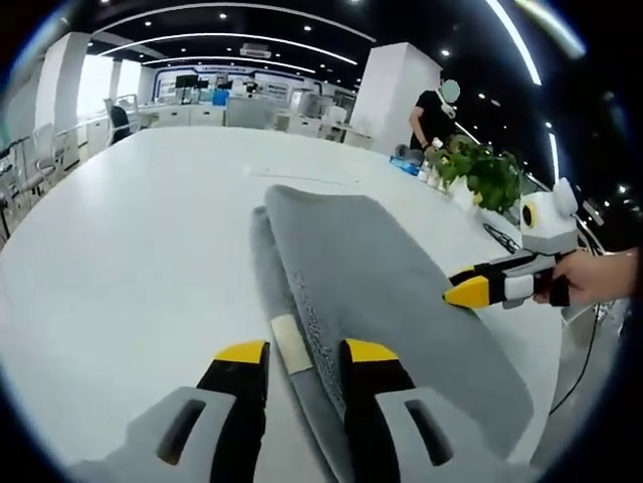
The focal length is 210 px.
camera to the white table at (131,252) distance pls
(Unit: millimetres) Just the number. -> 142
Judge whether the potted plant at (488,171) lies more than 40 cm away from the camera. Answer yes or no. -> yes
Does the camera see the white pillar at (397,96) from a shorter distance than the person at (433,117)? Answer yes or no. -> no
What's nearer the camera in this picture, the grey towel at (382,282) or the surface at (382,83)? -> grey towel at (382,282)
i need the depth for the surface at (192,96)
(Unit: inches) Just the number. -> 146.4
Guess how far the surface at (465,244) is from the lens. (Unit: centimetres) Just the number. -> 36.8
